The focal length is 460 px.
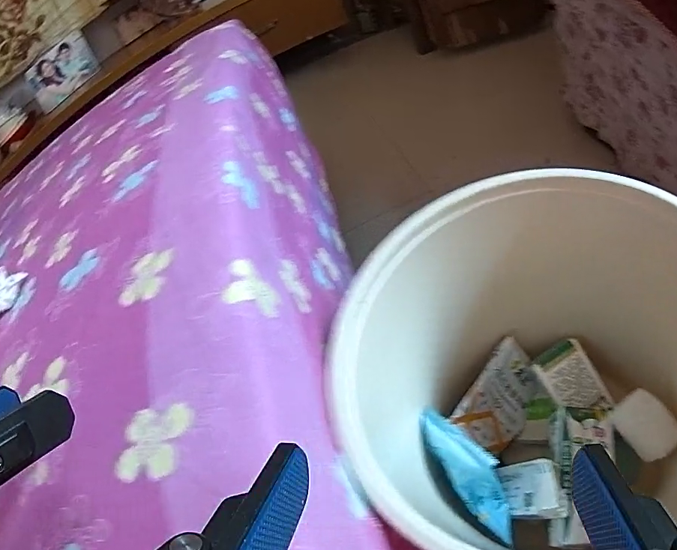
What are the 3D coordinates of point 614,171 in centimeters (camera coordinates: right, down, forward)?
(50.2, -21.1, 74.0)

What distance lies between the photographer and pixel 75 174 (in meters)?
0.477

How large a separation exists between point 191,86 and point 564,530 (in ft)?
1.884

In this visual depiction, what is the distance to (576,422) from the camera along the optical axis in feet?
1.086

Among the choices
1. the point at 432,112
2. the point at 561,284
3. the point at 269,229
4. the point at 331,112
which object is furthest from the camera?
the point at 331,112

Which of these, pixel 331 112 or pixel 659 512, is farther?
pixel 331 112

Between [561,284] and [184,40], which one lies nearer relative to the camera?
[561,284]

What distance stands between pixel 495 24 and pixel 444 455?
1294 millimetres

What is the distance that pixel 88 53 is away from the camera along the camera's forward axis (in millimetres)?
1338

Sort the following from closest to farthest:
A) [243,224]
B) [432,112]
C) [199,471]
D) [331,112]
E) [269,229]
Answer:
[199,471]
[243,224]
[269,229]
[432,112]
[331,112]

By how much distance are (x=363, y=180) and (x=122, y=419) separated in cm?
86.5

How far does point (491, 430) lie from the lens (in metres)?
0.398

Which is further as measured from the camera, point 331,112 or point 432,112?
point 331,112

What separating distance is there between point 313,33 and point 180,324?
1414 mm

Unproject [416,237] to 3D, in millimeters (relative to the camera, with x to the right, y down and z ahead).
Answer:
(53, -26, 314)

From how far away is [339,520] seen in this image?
149 mm

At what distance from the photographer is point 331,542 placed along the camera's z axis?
13.8 cm

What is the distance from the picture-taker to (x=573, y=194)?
290 mm

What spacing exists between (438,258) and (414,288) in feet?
0.095

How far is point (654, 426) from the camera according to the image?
0.297m

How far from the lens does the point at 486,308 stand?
38.7cm

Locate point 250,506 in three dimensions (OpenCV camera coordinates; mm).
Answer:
(-21, 48, 88)

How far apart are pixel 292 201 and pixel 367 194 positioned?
22.40 inches
